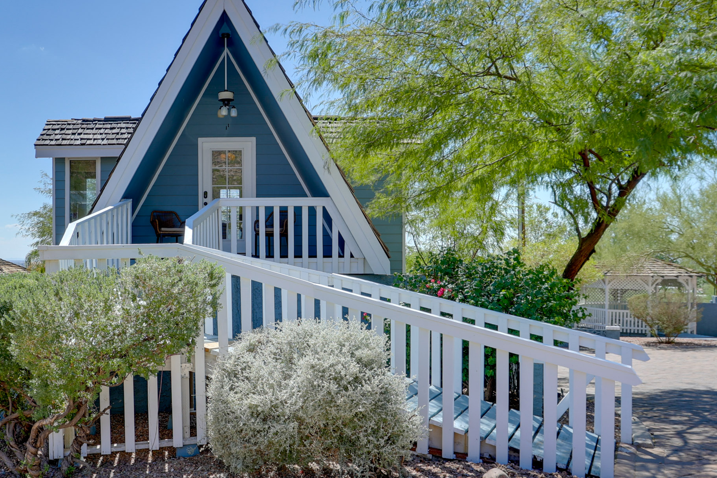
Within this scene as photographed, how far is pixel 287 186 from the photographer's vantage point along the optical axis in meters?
11.4

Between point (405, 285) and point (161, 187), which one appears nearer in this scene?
point (405, 285)

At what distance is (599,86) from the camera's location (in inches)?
315

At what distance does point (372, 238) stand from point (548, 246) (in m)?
17.6

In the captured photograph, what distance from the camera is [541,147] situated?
853 centimetres

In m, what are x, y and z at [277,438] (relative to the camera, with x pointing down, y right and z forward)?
(1.40, -0.59, 4.23)

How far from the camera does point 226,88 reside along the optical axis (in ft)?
36.0

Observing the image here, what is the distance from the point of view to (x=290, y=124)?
9912mm

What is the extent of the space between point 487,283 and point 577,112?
2.37 metres

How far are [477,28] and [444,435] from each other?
5507mm

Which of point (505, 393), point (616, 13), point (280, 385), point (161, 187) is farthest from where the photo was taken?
point (161, 187)

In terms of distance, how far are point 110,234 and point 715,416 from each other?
8.03 metres

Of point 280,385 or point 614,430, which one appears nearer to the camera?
point 280,385

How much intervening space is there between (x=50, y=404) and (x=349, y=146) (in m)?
6.17

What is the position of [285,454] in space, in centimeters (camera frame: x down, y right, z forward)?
(154, -55, 434)

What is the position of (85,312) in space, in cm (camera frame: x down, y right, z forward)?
(54, -202, 423)

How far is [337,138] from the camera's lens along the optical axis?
9888 millimetres

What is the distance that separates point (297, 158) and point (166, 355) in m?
7.06

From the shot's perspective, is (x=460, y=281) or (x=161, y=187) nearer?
(x=460, y=281)

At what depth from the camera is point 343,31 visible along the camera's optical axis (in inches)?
352

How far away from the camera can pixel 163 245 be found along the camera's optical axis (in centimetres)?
604

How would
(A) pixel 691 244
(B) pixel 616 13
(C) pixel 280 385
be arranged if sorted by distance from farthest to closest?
(A) pixel 691 244, (B) pixel 616 13, (C) pixel 280 385

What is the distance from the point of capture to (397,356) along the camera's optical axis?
207 inches
